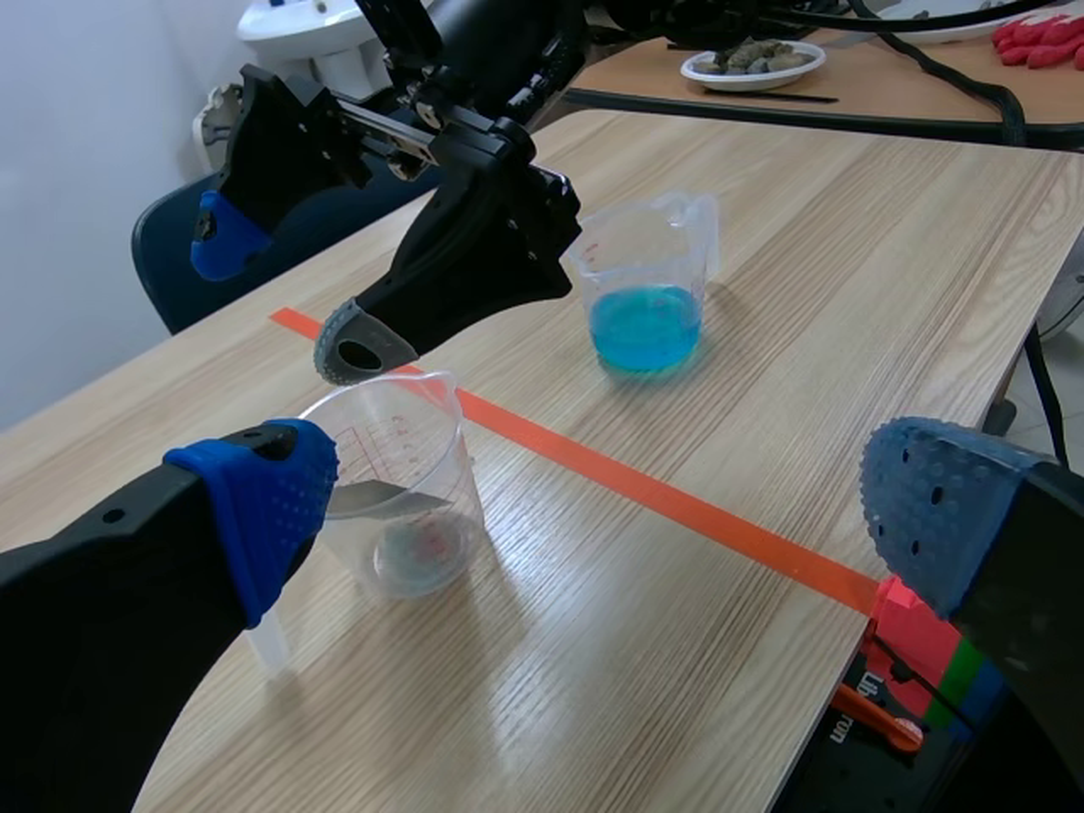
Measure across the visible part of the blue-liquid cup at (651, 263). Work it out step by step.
Actual size ≈ 11.1 cm
Edge pixels: (637, 204), (676, 362)
Apparent size = √((676 − 637)² + (362 − 204)²) = 163 px
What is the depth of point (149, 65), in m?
1.971
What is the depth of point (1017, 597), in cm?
8.0
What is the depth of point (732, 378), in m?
0.433
